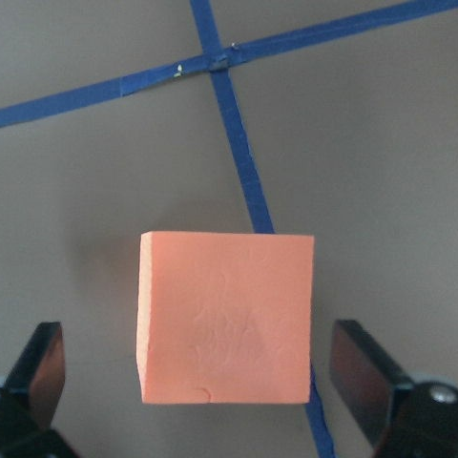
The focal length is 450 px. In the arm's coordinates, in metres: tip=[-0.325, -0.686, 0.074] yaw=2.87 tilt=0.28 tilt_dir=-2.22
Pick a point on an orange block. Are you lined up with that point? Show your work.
Orange block: at (225, 321)
Spot straight below the gripper: (195, 335)
Gap right in the image ≈ 0.011 m
Gap up in the image ≈ 0.005 m
Image right, in the arm's axes = (cos(yaw), sin(yaw)) = (cos(2.87), sin(2.87)) = (-0.963, 0.268)
Image up, in the arm's axes = (-sin(yaw), cos(yaw)) = (-0.268, -0.963)
Move = gap right * image right + gap up * image up = 0.011 * (-0.963, 0.268) + 0.005 * (-0.268, -0.963) = (-0.012, -0.002) m
Goal = tip + move = (-0.325, -0.686) + (-0.012, -0.002) = (-0.337, -0.688) m
Distance to move = sqrt((-0.012)^2 + (-0.002)^2) = 0.012 m
Lined up (within 0.02 m)? 0.012 < 0.02, so yes
